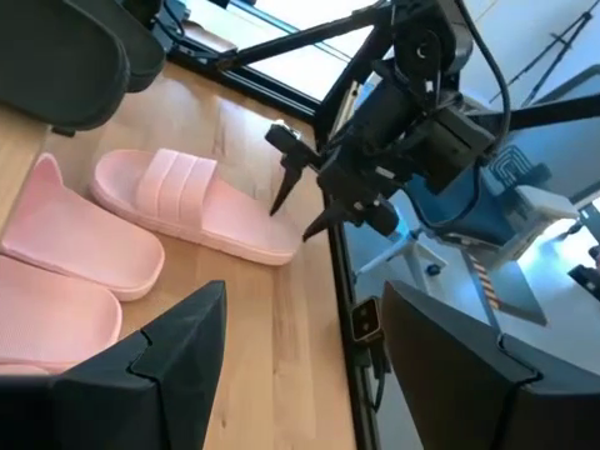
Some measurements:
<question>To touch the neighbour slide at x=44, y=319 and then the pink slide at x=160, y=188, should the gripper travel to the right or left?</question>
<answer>right</answer>
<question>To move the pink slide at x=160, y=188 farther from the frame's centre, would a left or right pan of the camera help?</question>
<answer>right</answer>
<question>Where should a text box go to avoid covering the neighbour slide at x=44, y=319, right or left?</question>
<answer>right</answer>
